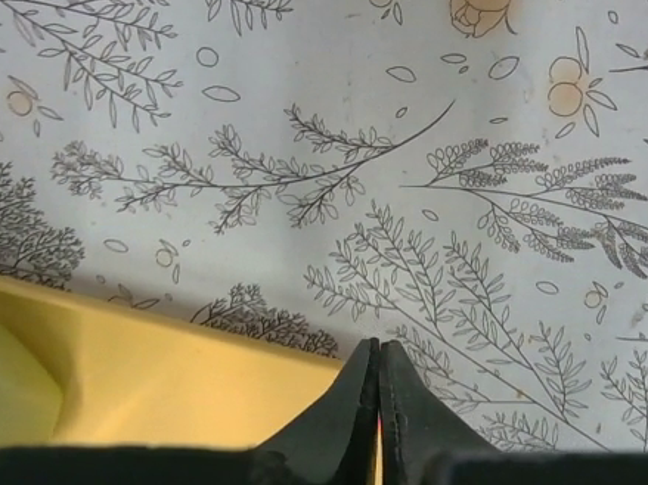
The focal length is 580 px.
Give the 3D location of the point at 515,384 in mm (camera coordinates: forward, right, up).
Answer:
(199, 69, -51)

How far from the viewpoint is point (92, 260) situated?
20.5cm

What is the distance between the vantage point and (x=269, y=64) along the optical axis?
0.595 ft

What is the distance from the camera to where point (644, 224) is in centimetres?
18.0

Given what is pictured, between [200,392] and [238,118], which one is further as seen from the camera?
[200,392]

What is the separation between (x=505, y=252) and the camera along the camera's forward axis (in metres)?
0.187

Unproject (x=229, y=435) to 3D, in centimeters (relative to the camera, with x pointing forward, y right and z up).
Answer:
(21.5, -3.5, -7.2)

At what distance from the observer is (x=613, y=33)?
6.57 inches

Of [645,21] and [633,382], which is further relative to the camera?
[633,382]

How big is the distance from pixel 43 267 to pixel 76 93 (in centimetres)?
6.1

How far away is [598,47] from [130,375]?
0.622 ft

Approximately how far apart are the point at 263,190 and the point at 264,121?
2.2 cm

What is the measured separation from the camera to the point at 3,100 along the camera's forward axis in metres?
0.194

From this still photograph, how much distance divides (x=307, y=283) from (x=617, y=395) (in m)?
0.119

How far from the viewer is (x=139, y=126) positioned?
0.191 meters

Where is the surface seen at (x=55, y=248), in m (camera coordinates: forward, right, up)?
(0.206, -0.091, -0.002)

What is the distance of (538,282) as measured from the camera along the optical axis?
0.619ft

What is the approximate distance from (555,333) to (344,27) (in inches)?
4.80

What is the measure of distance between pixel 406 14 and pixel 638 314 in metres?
0.125

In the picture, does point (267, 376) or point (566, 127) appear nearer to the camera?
point (566, 127)

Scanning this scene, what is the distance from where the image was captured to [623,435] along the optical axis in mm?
200
